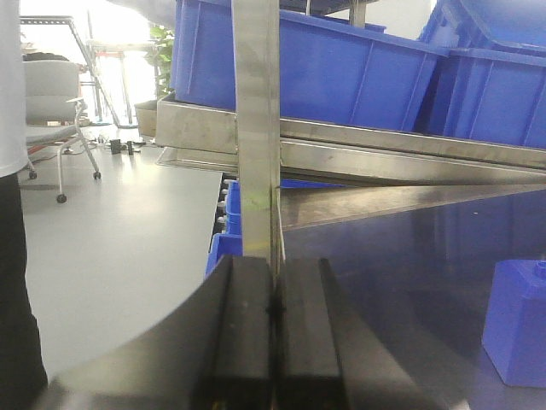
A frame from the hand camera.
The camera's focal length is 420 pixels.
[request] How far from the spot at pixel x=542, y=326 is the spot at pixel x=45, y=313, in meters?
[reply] 1.56m.
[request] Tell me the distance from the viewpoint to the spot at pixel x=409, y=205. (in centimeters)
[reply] 57cm.
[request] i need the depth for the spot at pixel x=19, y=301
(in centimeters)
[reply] 90cm.
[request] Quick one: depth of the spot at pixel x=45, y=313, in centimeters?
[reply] 147cm.
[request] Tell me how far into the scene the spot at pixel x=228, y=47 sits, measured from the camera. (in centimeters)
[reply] 65cm.
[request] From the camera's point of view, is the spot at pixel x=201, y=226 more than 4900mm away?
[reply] No.
